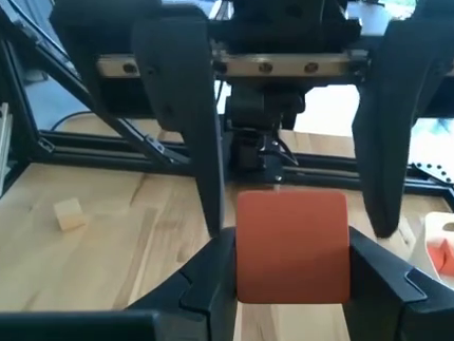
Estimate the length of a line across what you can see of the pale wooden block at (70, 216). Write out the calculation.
Real size: about 3.9 cm
Edge pixels: (64, 201), (75, 227)
Size in the image = sqrt((75 - 64)^2 + (227 - 201)^2) = 28 px
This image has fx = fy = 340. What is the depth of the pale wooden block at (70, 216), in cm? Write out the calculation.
Depth = focal length * real size / size in the image = 340 * 3.9 / 28 = 47.4 cm
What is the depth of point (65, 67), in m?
0.474
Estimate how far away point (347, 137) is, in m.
0.748
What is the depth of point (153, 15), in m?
0.123
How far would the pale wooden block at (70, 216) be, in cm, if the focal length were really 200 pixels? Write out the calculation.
Depth = focal length * real size / size in the image = 200 * 3.9 / 28 = 27.9 cm
